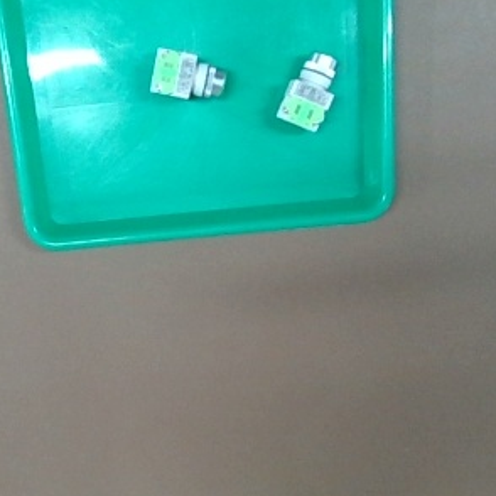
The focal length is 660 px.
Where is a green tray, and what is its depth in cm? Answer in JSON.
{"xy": [122, 164], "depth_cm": 60.6}
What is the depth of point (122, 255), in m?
0.630
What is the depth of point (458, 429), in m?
0.680
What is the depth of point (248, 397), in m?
0.670
